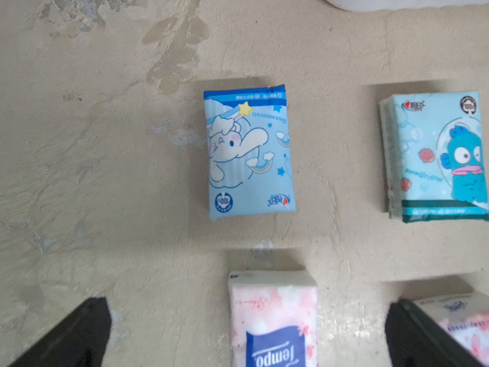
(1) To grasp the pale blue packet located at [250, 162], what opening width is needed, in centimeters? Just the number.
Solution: 4.7
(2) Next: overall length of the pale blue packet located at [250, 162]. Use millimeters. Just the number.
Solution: 69
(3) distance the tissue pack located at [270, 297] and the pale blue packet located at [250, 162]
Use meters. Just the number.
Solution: 0.070
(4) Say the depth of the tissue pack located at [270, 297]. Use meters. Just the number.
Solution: 0.159
